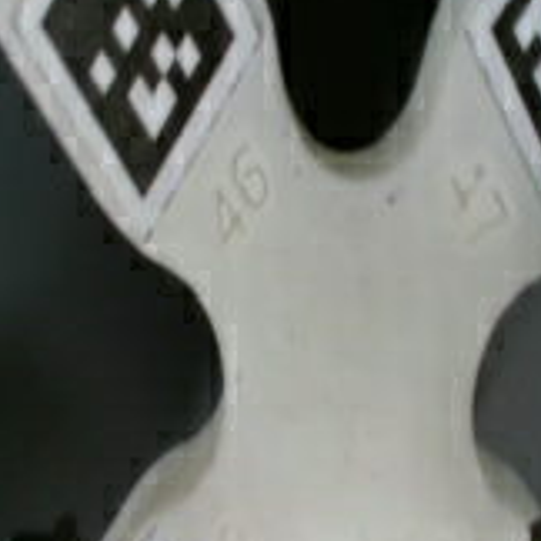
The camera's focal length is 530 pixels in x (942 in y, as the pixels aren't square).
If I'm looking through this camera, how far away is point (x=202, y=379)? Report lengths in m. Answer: 0.127
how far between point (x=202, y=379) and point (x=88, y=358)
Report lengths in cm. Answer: 2.7
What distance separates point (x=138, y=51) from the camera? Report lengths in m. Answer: 0.075
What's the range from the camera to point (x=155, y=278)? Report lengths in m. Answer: 0.122
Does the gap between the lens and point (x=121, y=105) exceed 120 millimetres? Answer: No
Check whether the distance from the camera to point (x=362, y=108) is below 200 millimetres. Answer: Yes
